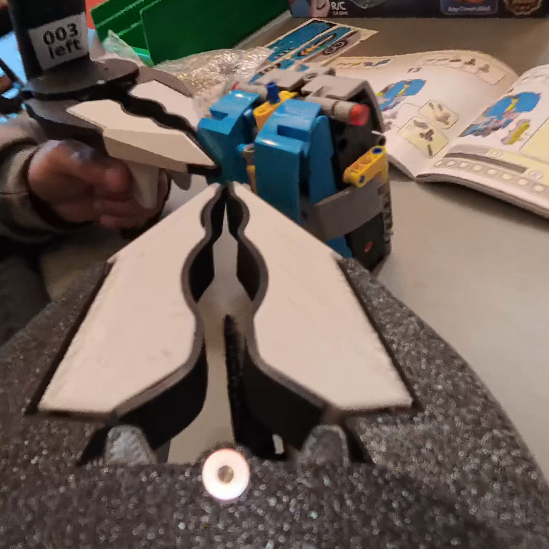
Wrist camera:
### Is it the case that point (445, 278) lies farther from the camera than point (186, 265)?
Yes

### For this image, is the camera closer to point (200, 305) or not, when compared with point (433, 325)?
No

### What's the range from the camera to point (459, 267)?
0.226 m

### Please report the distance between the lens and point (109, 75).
0.227 m

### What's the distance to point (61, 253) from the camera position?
0.341 m

